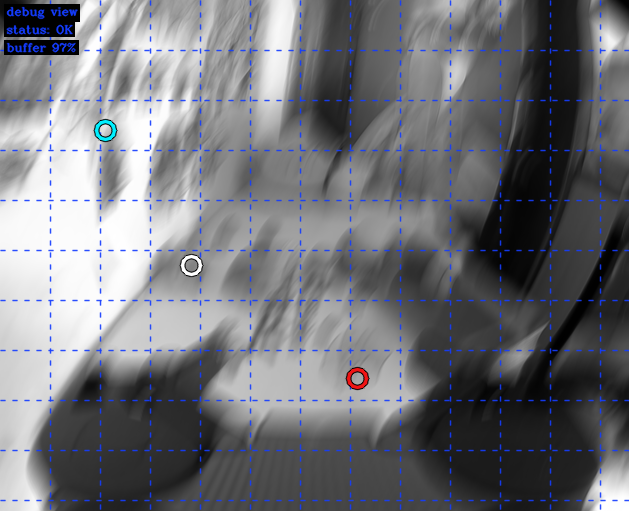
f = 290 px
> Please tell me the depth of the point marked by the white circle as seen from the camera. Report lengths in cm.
31.8 centimeters
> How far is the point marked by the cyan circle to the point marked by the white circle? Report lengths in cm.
18.2 centimeters
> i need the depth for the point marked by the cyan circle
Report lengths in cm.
18.6 centimeters
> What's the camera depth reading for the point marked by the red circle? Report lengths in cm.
25.5 centimeters
